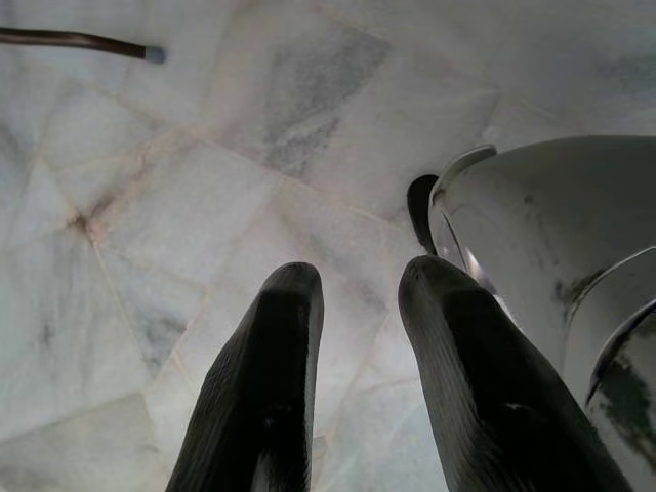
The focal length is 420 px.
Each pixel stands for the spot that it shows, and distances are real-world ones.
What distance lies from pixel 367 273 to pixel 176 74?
449mm

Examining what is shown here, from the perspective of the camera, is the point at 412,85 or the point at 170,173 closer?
the point at 412,85

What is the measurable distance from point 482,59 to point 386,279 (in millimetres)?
355

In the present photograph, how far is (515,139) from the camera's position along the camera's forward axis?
60.8cm

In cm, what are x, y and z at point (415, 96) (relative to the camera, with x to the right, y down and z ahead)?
(12.6, -22.3, 62.4)

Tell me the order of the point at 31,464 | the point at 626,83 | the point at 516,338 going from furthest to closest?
the point at 31,464 > the point at 626,83 > the point at 516,338

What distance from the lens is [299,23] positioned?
0.640 meters

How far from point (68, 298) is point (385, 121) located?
63.7 centimetres

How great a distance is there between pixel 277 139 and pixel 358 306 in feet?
0.967

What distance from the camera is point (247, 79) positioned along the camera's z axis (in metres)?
0.659

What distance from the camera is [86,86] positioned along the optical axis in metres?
0.709

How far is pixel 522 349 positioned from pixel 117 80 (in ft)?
2.626

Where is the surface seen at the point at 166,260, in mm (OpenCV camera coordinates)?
(-282, 26, 708)

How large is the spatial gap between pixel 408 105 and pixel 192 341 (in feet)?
1.724

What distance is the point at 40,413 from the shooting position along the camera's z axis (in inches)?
30.75

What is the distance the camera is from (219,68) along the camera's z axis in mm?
665

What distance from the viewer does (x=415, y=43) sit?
61.8cm

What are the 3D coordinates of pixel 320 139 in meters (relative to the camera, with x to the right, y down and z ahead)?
(-0.018, -0.165, 0.649)

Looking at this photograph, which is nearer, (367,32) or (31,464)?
(367,32)

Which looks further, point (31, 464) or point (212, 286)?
point (31, 464)

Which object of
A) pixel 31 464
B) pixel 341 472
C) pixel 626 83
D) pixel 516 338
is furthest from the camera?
pixel 31 464

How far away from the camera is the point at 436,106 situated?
62.0 cm

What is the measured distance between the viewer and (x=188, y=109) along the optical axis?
26.75 inches
